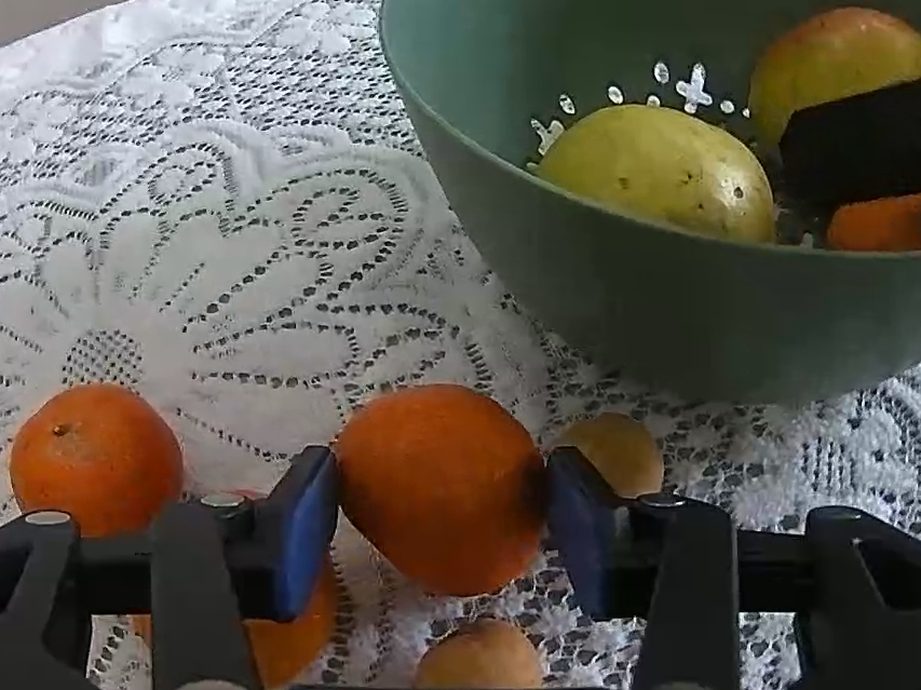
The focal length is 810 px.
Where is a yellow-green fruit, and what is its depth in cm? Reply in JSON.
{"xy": [652, 161], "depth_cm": 17.5}
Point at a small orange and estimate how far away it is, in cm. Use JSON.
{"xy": [95, 454], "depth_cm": 16.6}
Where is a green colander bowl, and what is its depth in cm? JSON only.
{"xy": [532, 11], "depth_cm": 25.6}
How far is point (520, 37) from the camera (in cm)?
25.7
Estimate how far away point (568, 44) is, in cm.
27.2
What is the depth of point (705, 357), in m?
0.160
